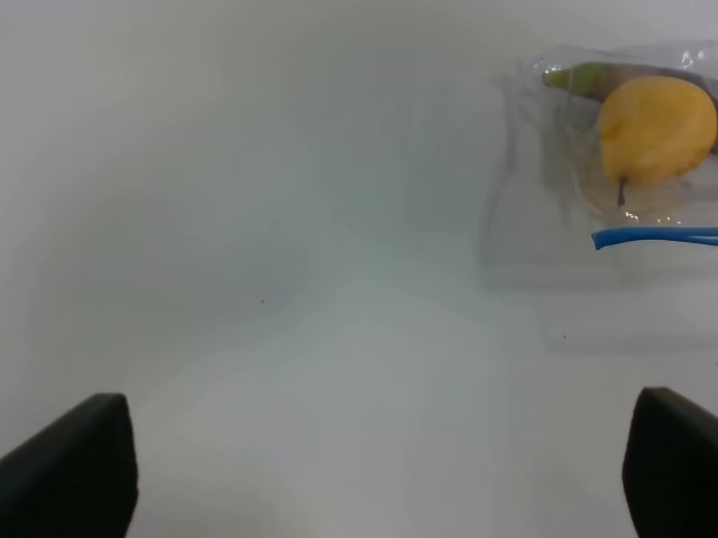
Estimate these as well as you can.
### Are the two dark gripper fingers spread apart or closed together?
They are spread wide apart.

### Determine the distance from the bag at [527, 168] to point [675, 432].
0.417 m

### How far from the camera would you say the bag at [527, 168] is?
0.504 m

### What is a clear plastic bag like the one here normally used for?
It is normally used to store or carry things such as food.

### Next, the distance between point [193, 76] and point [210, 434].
0.311 m

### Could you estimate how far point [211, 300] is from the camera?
0.425 m

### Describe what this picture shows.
A clear plastic bag with a yellow pear-like fruit and a long green and dark item in it lies on a pale surface, with a blue strip across the bag and two dark gripper fingers at the bottom corners.

